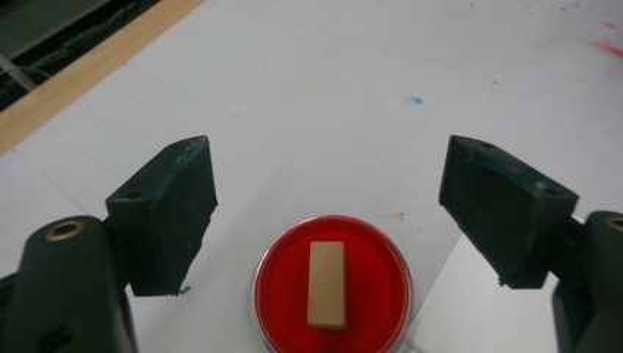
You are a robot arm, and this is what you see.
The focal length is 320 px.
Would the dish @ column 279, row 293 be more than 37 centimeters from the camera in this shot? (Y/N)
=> N
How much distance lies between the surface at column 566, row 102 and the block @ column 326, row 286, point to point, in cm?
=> 21 centimeters
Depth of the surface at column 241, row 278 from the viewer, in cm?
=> 18 centimeters
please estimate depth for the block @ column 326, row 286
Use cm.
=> 13 centimeters
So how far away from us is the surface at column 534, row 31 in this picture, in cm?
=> 26 centimeters
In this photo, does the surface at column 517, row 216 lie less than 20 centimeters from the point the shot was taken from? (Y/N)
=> Y
